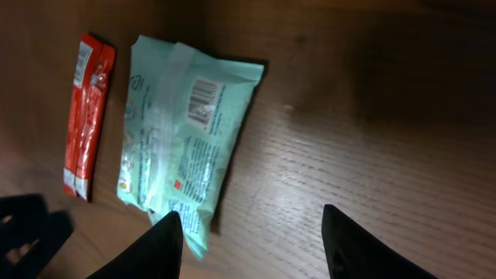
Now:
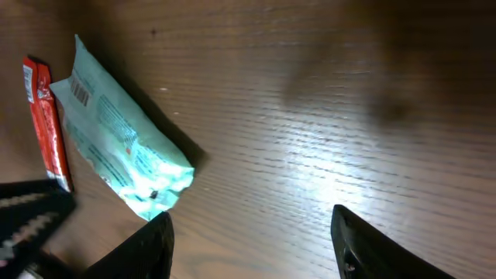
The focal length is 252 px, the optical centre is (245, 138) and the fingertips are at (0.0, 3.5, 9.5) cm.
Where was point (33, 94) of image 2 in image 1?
[84, 77]
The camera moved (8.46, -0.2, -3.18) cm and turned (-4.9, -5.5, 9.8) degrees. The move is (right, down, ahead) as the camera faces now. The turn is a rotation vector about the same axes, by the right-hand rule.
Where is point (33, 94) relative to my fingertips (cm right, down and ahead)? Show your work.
Match in image 1: (84, 77)
Lens distortion: small
Without the rotation = (84, 77) rotated by (4.9, 5.5, -9.8) degrees = (104, 83)
Parallax in x = 104 - 33 = 71 px
Pixels from centre = 104 - 245 = -141 px
Depth = (focal length * move right - pixels from centre * move ahead) / parallax = (252 * 8.46 - (-141) * (-3.18)) / 71 = (2131.92 - 448.38) / 71 = 1683.54 / 71 = 23.7 cm
Right of the camera ~ -20.2 cm
Down from the camera ~ -4.2 cm
From the fingertips = (right, down, depth) - fingertips = (-20.2, -4.2, 23.7) - (0.0, 3.5, 9.5) = (-20.2, -7.7, 14.2) cm
Between the fingers? no
